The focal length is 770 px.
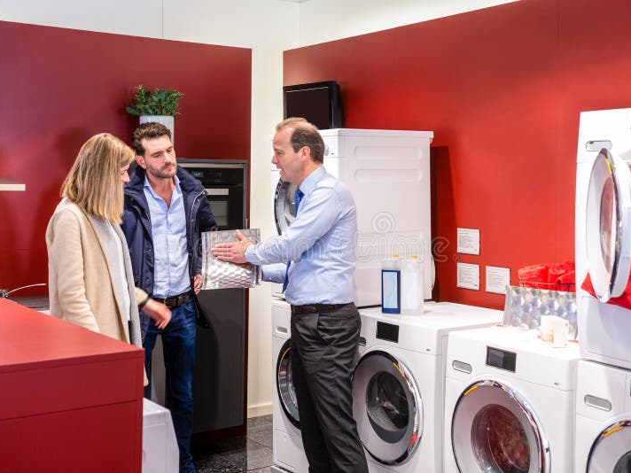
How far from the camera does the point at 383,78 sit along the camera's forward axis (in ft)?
15.4

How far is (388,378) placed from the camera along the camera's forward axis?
12.2 feet

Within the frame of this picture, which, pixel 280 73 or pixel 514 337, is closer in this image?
pixel 514 337

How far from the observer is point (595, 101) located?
11.3 feet

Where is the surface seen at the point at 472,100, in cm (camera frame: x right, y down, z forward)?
(83, -72, 408)

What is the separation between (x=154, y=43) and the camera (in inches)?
200

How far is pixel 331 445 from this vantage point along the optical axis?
3.39 metres

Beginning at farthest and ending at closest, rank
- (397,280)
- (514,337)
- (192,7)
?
(192,7)
(397,280)
(514,337)

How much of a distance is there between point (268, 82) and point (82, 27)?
4.62 feet

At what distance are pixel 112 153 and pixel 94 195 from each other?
0.17 meters

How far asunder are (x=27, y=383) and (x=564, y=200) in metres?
2.85

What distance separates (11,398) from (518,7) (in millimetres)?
3233

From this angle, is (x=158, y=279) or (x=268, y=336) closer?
(x=158, y=279)

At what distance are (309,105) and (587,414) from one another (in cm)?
300

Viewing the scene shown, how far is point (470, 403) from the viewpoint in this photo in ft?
10.4

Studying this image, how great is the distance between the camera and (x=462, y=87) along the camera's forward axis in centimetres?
416

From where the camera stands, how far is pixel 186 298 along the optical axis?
386cm

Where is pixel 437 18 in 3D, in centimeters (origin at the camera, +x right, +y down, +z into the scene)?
(71, -127, 449)

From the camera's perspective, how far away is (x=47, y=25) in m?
4.82

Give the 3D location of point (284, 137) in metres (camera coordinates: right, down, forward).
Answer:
(-0.14, -0.43, 3.41)

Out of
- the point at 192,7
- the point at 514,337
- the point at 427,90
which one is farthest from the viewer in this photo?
the point at 192,7

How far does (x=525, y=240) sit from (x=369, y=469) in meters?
1.35

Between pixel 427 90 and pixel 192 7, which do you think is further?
pixel 192 7
